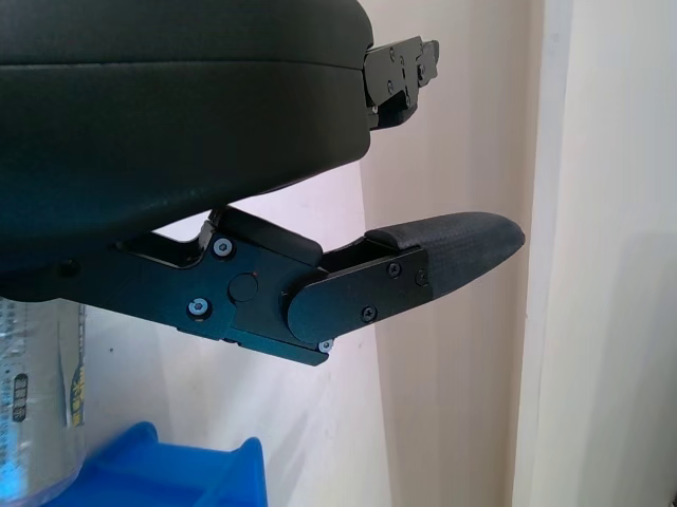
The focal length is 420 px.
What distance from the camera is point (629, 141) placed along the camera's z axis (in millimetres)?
439

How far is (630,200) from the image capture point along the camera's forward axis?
18.10 inches

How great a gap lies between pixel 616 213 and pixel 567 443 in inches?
13.73

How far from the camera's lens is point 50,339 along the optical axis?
123 millimetres

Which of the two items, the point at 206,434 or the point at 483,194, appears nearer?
the point at 206,434

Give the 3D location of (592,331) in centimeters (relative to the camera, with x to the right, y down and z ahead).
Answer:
(32.7, 10.5, 52.8)

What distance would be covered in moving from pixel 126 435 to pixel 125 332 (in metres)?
0.04

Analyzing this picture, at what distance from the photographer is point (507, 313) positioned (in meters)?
0.53

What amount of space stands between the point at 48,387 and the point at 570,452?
0.69 metres

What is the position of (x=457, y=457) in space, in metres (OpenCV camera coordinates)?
(0.183, 0.319, 0.630)

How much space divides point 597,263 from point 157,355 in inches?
19.52

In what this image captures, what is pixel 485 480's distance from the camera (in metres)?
0.63

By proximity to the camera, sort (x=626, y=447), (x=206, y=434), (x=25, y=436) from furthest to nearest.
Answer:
(x=626, y=447) > (x=206, y=434) > (x=25, y=436)

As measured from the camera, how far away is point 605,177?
45.7 cm

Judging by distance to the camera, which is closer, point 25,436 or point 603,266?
point 25,436

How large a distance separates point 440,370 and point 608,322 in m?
0.22

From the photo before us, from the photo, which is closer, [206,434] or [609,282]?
[206,434]

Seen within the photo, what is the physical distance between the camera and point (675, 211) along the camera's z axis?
1.485 ft

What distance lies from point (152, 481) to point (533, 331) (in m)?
0.47

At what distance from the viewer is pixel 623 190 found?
458 millimetres

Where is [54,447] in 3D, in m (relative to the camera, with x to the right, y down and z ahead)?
(-0.086, 0.060, 0.125)

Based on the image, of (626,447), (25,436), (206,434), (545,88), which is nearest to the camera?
(25,436)

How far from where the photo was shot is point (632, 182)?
1.486 ft
